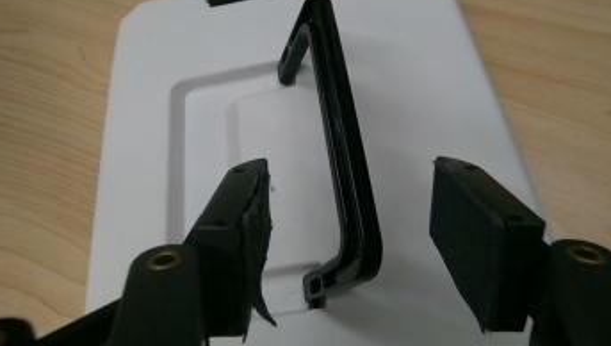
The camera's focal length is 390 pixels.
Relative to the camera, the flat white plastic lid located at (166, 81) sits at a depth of 19.0 cm.
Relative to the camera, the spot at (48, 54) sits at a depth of 24.3 cm.
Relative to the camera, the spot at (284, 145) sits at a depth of 16.9 cm.
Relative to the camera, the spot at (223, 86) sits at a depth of 18.9 cm.
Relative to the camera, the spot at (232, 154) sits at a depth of 17.4 cm.
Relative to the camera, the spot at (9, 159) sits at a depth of 21.6 cm.
